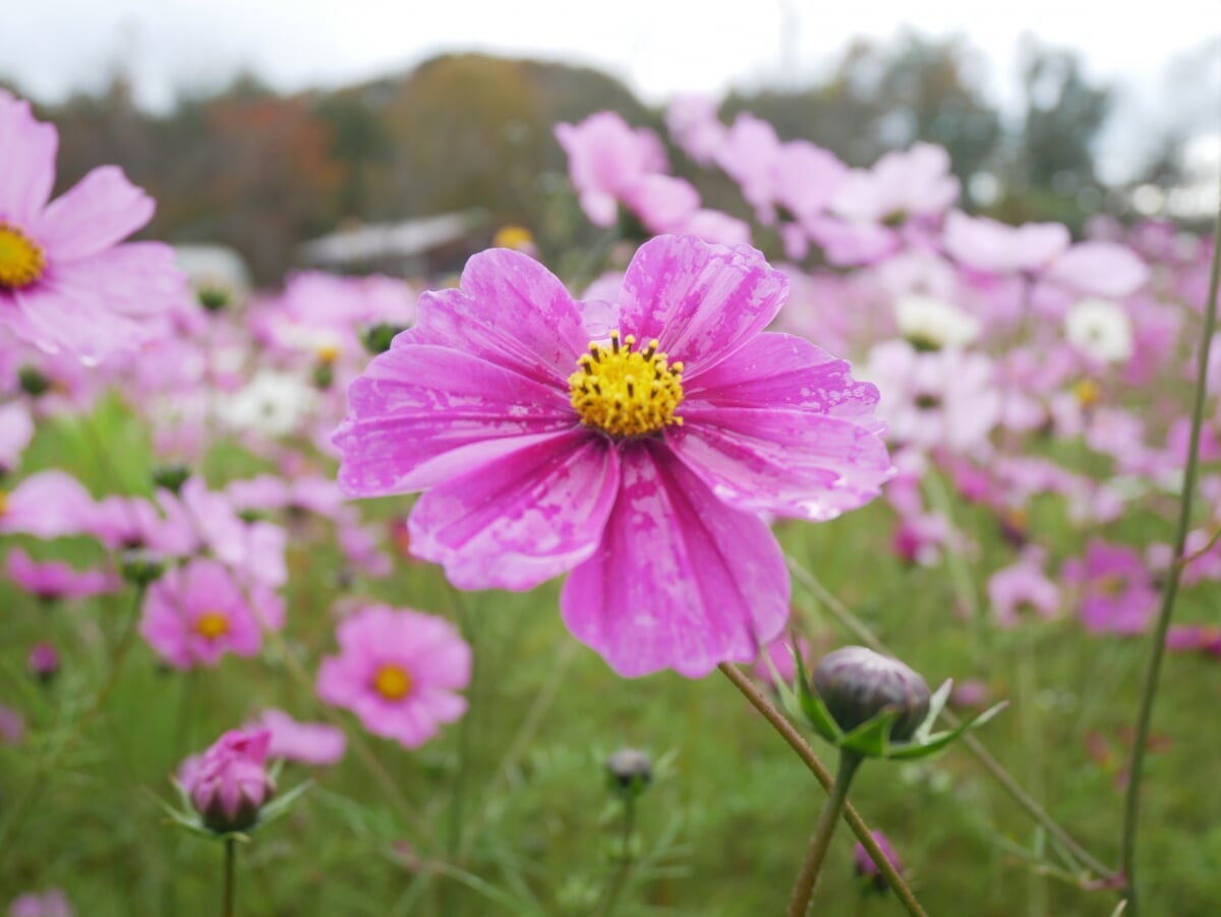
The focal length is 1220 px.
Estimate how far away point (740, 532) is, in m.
0.149
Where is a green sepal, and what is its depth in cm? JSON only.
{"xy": [941, 738], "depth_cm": 12.9}
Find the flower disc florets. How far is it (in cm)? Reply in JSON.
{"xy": [627, 389], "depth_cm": 16.5}
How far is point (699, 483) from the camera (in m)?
0.158
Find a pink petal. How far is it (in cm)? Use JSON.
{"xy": [439, 417], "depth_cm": 15.8}
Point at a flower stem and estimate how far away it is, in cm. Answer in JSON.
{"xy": [951, 720], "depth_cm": 20.5}
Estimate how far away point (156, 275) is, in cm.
21.8
